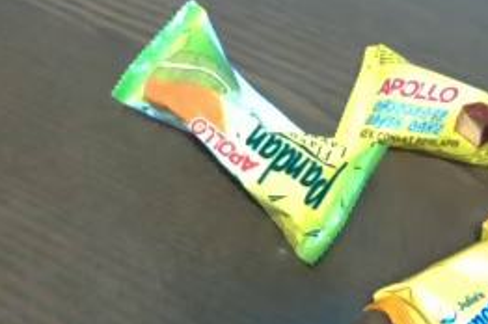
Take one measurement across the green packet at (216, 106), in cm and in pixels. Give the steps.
Physical span ≈ 11.8 cm
Edges: (143, 51), (351, 208)
Span in the image = √((351 - 143)² + (208 - 51)²) = 261 px
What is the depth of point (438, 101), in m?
0.278
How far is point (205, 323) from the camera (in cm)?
22.8
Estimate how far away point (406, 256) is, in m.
0.263
